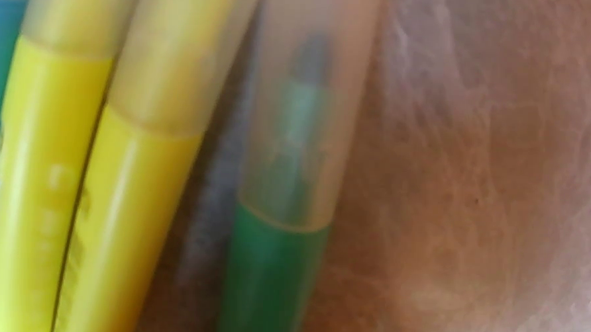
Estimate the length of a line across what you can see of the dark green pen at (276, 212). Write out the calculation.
Real size ≈ 1.5 cm
Edge pixels: (237, 206), (331, 221)
Apparent size = √((331 - 237)² + (221 - 206)²) = 95 px
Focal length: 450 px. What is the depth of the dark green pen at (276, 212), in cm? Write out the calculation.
Depth = focal length · real size / apparent size = 450 · 1.5 / 95 = 7.1 cm
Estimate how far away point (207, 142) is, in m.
0.071
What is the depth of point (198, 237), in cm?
7.7
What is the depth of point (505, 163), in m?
0.071
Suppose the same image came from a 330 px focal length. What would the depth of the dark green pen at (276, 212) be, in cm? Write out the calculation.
Depth = focal length · real size / apparent size = 330 · 1.5 / 95 = 5.2 cm
